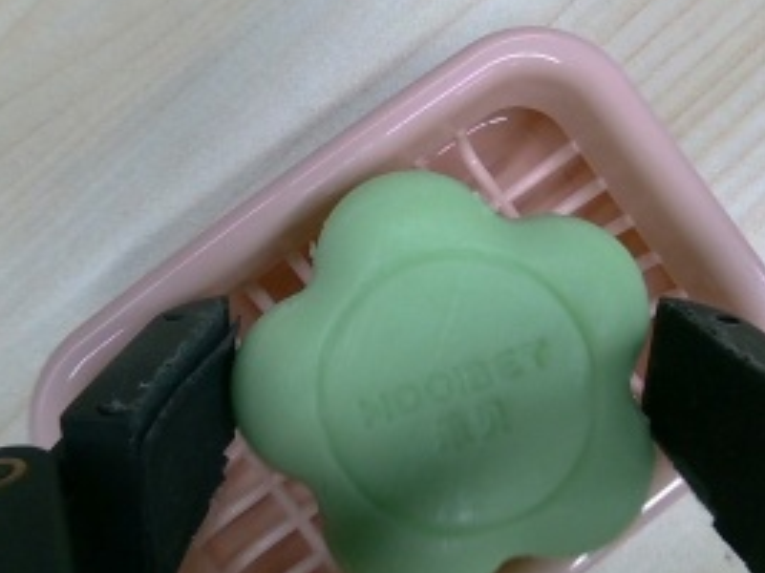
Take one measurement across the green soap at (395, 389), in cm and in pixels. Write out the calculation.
Real size ≈ 5.0 cm
Opposite edges: (236, 396), (629, 381)
Size in pixels = sqrt((629 - 236)^2 + (396 - 381)^2) = 393 px
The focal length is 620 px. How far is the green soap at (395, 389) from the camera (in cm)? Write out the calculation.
Depth = focal length * real size / size in pixels = 620 * 5.0 / 393 = 7.9 cm
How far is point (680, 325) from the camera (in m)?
0.084
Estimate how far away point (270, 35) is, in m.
0.138
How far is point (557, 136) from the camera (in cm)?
12.5
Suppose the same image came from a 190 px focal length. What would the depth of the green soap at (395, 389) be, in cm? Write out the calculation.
Depth = focal length * real size / size in pixels = 190 * 5.0 / 393 = 2.4 cm
